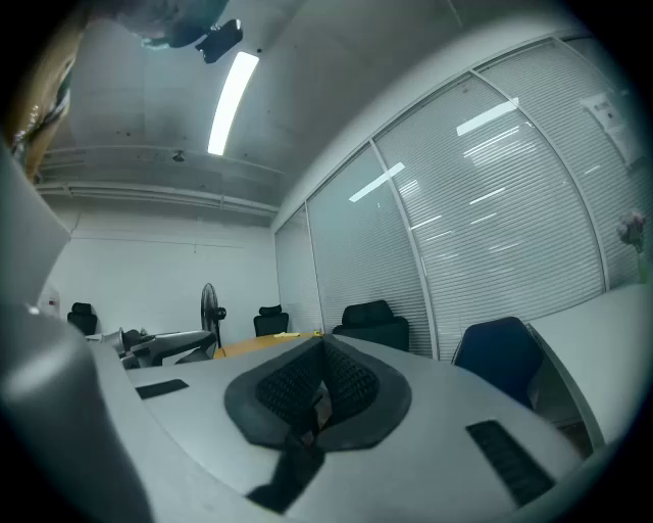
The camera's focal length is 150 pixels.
Q: How far off is pixel column 237, row 210 from whoever took this picture? Reply in plain English.
A: Pixel column 237, row 210 sits about 2.25 m away.
Q: Can you tell how far pixel column 297, row 202 is from the camera? Reply in plain English.
A: That's 2.05 m.
Q: What's the camera's distance to pixel column 218, row 150? Reply in plain English.
A: The camera is 1.34 m from pixel column 218, row 150.
Q: Distance of pixel column 264, row 163 relative to pixel column 311, row 123? Reply in plain English.
A: It comes to 1.09 m.
Q: depth of pixel column 231, row 154
Reply in plain English.
A: Maybe 2.04 m.
Q: what depth is pixel column 360, row 239 at
Reply in plain English.
A: About 1.27 m.
